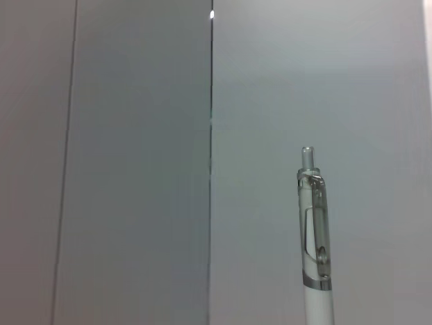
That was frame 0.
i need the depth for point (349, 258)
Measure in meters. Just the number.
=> 0.737
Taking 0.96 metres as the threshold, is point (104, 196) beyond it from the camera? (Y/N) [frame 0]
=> N.
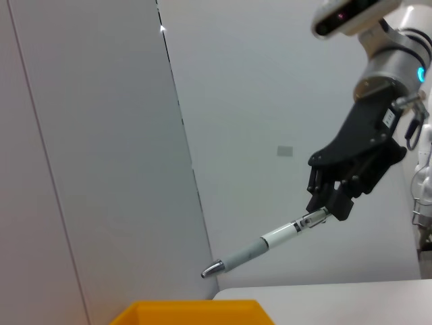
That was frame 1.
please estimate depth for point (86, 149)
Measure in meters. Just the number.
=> 0.564
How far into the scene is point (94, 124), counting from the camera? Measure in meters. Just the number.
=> 0.588
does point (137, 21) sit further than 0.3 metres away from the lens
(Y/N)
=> Y.
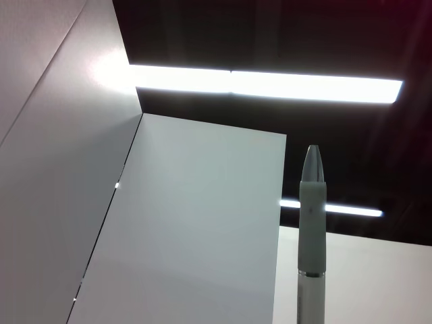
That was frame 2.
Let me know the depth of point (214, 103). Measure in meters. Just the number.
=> 3.881
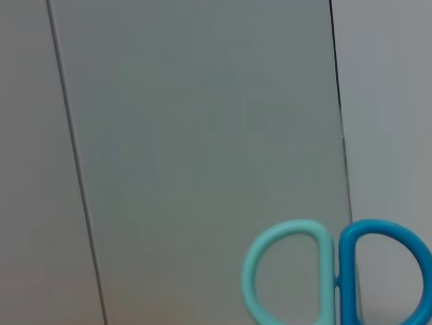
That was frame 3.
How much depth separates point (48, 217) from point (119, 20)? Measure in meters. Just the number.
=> 0.061
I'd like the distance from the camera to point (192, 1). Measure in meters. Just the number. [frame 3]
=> 0.495
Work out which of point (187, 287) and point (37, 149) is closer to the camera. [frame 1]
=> point (37, 149)
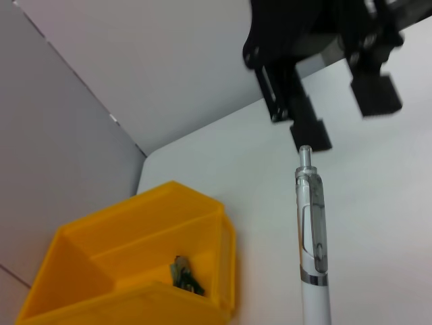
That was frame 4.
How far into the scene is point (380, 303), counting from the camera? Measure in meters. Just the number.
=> 0.380
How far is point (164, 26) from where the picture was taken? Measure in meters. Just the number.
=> 0.714
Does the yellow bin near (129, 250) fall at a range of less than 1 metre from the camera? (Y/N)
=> Y.
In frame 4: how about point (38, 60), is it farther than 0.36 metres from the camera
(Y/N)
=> Y.
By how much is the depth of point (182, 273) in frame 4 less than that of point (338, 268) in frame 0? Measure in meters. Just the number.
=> 0.236
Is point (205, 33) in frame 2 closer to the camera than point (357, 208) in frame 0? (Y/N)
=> N.
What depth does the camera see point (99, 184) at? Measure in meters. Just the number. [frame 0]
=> 0.526
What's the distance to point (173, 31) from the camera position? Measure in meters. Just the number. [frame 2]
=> 3.393
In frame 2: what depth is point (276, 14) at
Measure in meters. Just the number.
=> 3.006
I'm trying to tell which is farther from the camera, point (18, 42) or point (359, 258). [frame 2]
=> point (359, 258)
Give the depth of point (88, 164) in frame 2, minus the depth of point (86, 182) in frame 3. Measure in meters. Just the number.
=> 0.457
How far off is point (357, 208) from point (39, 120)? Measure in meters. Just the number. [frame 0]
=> 0.543
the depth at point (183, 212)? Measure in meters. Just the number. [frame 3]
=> 0.474
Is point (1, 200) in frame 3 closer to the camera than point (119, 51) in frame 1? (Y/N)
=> Y.
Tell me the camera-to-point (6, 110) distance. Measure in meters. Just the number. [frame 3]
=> 0.344
